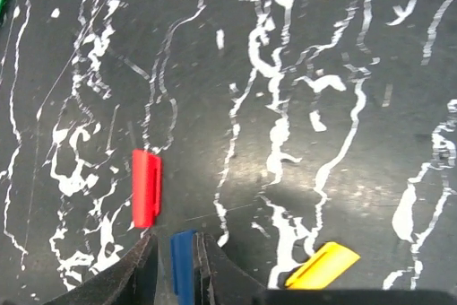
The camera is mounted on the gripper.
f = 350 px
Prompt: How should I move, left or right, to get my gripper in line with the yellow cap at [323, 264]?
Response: Right

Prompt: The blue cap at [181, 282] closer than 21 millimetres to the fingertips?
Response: No

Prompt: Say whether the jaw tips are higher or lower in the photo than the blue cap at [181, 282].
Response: Higher

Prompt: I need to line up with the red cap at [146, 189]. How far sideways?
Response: Left: 16 millimetres

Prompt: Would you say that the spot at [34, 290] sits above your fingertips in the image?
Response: No

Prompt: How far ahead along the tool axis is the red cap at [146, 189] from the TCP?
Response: About 42 millimetres

